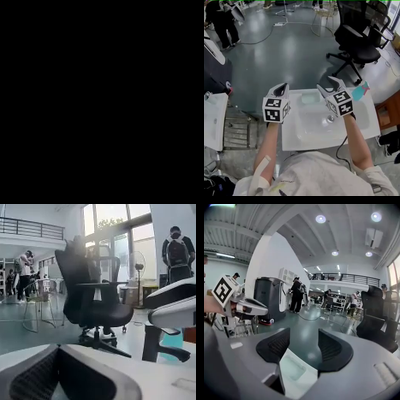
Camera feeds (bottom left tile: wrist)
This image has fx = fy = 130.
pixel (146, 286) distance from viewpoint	12.2 ft.
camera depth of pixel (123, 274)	15.5 ft.
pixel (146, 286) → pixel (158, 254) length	3.0 ft.
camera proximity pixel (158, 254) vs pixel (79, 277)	Pixel (79, 277).
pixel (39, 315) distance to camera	7.8 ft.
